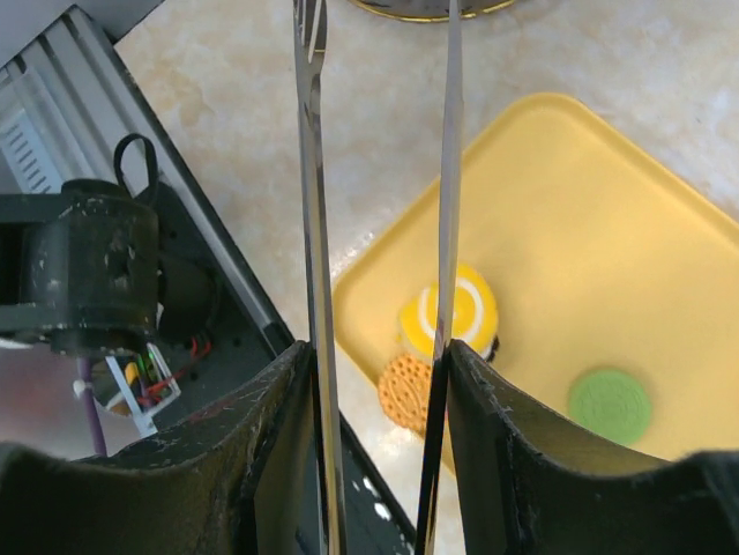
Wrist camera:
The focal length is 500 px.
less depth (the yellow swirl roll located at (461, 310) vs the spot at (277, 330)): the yellow swirl roll located at (461, 310)
estimated depth of the yellow tray located at (620, 265): 30 cm
the spot at (721, 167) depth (from camera): 29 cm
point-to-point distance the yellow swirl roll located at (461, 310)–the yellow tray located at (620, 265): 10 cm
Euclidean the spot at (393, 76)–the green biscuit located at (610, 405): 27 cm
distance from camera to the green biscuit located at (610, 405): 28 cm
